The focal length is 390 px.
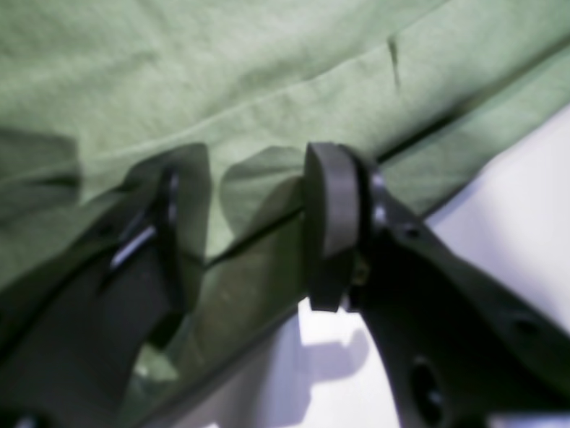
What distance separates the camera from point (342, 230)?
8.8 cm

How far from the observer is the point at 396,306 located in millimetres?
83

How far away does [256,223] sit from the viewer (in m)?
0.126

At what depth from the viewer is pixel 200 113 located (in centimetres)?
13.3

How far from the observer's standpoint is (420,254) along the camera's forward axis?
0.244 feet

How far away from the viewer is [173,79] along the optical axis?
130 millimetres
